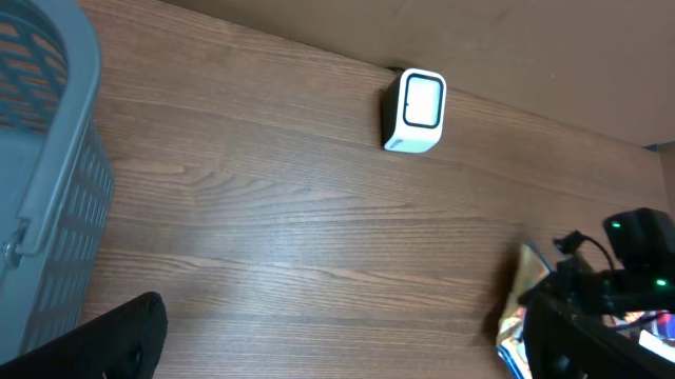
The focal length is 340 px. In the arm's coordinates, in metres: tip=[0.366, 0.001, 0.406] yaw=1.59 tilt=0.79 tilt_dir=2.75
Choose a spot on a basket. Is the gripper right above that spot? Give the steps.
Basket: pixel (55, 164)
Going straight down, the gripper lands at: (224, 283)
Gap right in the image ≈ -0.119 m
Gap up in the image ≈ 0.070 m
Image right, in the arm's axes = (cos(yaw), sin(yaw)) = (cos(1.59), sin(1.59)) = (-0.019, 1.000)
Image up, in the arm's axes = (-sin(yaw), cos(yaw)) = (-1.000, -0.019)
Move = gap right × image right + gap up × image up = -0.119 × (-0.019, 1.000) + 0.070 × (-1.000, -0.019) = (-0.068, -0.120) m
Goal = tip + move = (0.366, 0.001) + (-0.068, -0.120) = (0.298, -0.119) m
Length of the move = √((-0.068)² + (-0.120)²) = 0.138 m
Lined up (within 0.02 m)? 0.138 ≥ 0.02, so no
